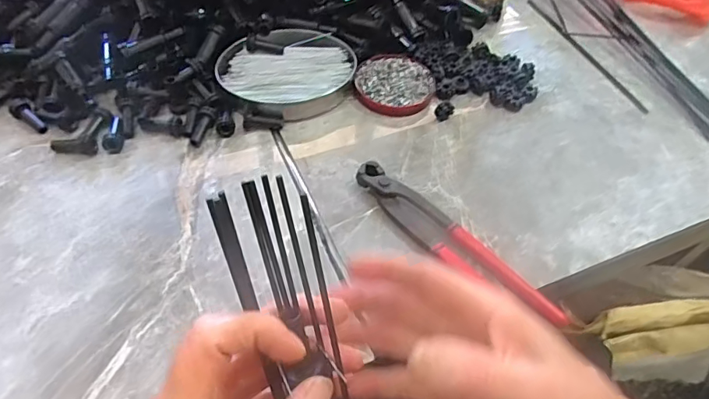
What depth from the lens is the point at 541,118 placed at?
1.711ft

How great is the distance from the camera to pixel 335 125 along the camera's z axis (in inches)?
19.55

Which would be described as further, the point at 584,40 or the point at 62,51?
the point at 584,40

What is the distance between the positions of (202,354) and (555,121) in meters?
0.44

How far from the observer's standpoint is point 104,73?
481mm

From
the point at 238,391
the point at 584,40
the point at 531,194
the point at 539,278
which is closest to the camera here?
the point at 238,391

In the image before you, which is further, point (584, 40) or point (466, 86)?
point (584, 40)

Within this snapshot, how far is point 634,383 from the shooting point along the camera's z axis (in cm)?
66.1

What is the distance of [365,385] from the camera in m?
0.28

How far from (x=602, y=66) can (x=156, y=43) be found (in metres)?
0.47

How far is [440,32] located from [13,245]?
0.46 metres

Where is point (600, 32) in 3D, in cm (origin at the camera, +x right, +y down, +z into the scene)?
(29.1, -19.7, 61.4)

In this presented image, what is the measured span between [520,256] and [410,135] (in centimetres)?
15.7

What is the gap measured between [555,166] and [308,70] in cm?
25.3

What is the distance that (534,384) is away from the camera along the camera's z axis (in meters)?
0.22

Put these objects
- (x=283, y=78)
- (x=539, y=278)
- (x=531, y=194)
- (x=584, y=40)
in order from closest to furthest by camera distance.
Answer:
1. (x=539, y=278)
2. (x=531, y=194)
3. (x=283, y=78)
4. (x=584, y=40)

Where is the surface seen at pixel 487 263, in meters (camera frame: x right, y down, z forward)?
(0.103, 0.050, 0.398)

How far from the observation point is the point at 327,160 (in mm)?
467

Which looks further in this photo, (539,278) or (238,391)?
(539,278)

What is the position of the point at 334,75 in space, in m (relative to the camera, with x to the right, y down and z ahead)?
(-0.020, -0.123, 0.510)

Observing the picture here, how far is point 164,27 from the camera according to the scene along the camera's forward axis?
20.43 inches

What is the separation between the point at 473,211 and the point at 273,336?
0.28m

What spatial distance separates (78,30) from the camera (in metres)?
0.49
